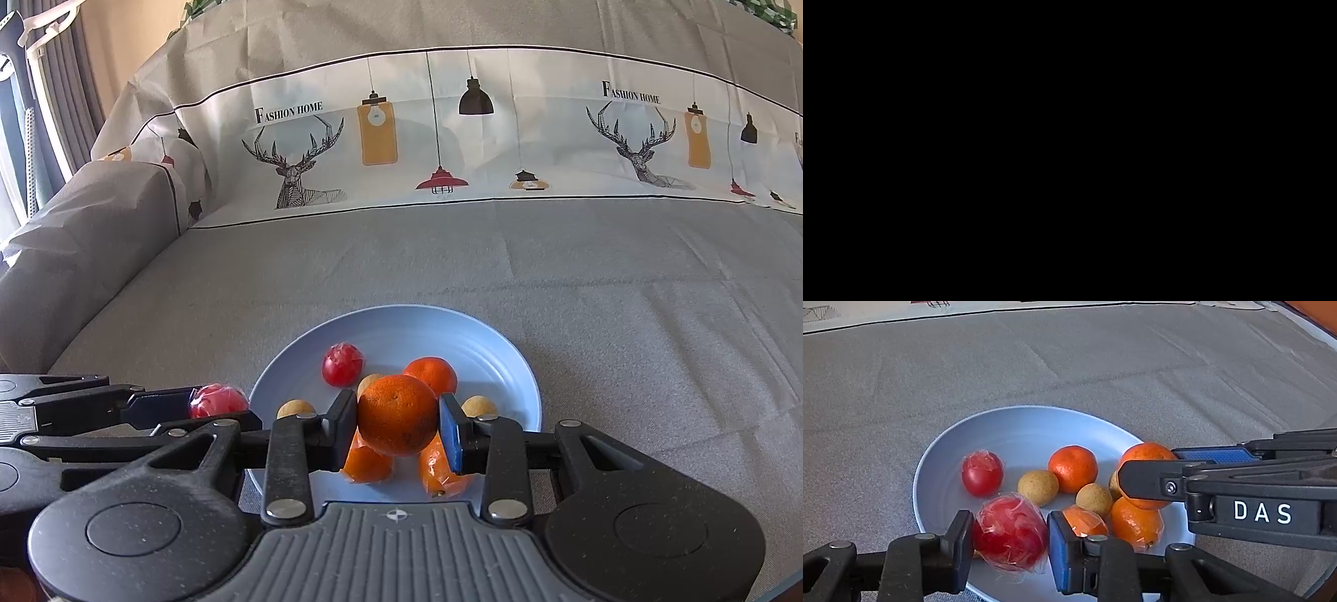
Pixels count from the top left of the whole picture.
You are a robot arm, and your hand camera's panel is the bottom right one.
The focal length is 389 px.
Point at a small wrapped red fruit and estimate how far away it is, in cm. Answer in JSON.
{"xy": [982, 472], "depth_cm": 26.8}
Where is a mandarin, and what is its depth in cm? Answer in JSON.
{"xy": [1073, 468], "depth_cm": 27.8}
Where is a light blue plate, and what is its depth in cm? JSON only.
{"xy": [1024, 428], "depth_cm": 33.1}
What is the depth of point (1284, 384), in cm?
54.0
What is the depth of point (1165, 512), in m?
0.275
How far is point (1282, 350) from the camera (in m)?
0.683
